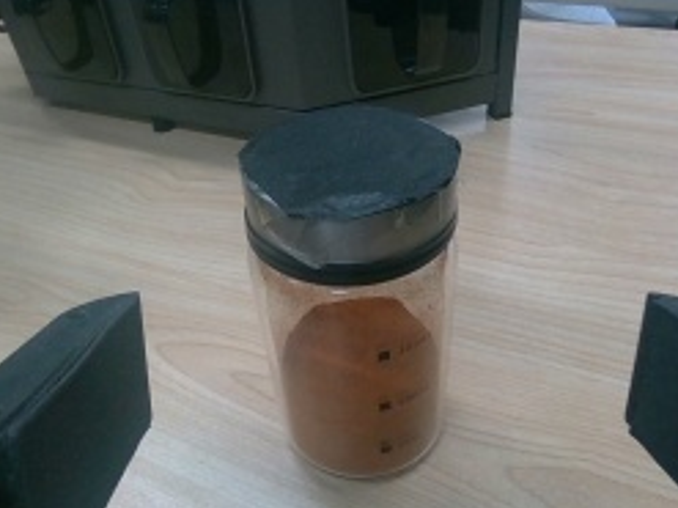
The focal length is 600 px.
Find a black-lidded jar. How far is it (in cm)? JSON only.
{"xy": [347, 171], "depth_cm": 15.7}
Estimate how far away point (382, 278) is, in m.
0.16
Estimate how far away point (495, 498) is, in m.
0.21
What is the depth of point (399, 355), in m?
0.17
